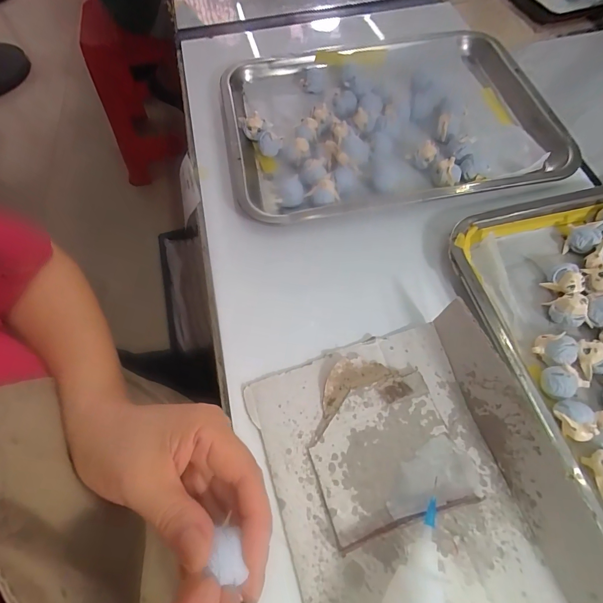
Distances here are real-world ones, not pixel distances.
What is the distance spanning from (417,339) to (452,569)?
0.514 ft

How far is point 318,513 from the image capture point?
25.7cm

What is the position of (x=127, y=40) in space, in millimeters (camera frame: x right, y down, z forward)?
(-542, -810, 1169)

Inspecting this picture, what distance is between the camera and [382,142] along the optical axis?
1.307ft

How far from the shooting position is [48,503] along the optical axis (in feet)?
0.621

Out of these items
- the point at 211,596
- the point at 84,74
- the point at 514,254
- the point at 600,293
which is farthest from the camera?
the point at 84,74

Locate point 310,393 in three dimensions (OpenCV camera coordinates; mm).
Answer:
(7, 72, 294)

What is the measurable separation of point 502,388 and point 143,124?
1454mm

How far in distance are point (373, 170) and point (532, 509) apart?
315mm

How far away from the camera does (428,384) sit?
291 millimetres

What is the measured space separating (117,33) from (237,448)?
1458mm

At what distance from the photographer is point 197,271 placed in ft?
4.126

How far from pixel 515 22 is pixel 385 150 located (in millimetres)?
394

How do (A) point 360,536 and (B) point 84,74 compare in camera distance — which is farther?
(B) point 84,74

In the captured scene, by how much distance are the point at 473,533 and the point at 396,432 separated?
77 millimetres

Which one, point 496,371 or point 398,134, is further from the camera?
point 398,134

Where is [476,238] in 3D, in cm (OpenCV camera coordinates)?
(16.2, -5.8, 35.0)

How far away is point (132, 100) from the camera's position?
4.272ft

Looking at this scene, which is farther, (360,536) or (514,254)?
(514,254)

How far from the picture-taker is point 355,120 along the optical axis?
41.4 centimetres

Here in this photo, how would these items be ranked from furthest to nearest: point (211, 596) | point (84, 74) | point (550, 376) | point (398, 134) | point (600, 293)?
point (84, 74), point (398, 134), point (600, 293), point (550, 376), point (211, 596)

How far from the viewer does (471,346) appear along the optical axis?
0.274 m

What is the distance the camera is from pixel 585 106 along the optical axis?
469 millimetres
